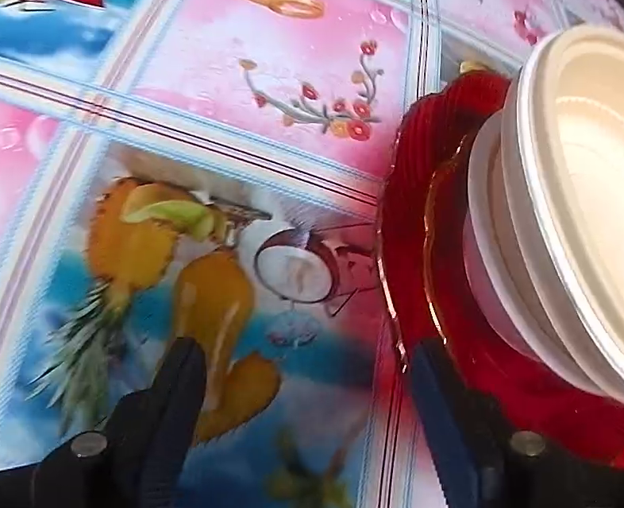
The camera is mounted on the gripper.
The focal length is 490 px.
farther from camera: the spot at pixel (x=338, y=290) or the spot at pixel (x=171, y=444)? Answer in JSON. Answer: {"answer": "spot at pixel (x=338, y=290)"}
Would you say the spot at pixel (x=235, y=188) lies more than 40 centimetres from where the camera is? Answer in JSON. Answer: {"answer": false}
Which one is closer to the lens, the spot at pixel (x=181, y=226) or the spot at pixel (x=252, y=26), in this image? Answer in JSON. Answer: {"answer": "spot at pixel (x=181, y=226)"}
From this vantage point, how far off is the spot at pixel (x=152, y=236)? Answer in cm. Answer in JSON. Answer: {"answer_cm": 16.8}
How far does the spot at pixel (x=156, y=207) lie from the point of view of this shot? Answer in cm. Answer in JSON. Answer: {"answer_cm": 17.2}
